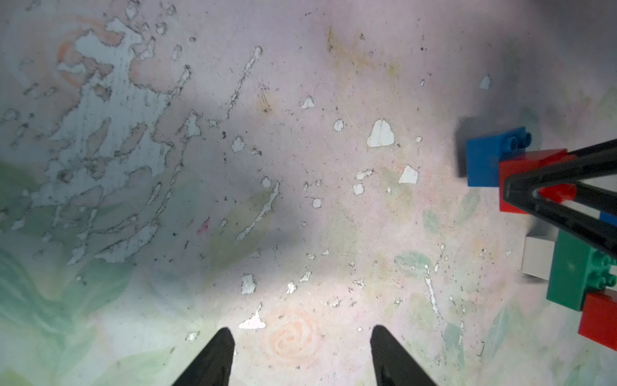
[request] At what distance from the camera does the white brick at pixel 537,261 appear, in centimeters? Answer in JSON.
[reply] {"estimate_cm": 20.0}
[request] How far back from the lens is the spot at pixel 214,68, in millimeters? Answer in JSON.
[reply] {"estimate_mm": 115}
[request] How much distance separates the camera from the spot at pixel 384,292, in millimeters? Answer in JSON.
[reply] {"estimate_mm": 160}
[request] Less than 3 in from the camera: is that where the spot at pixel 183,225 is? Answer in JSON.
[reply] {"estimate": false}
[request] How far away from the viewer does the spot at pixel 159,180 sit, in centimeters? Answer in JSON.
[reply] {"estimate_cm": 11.3}
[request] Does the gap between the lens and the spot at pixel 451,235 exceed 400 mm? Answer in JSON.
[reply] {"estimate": false}
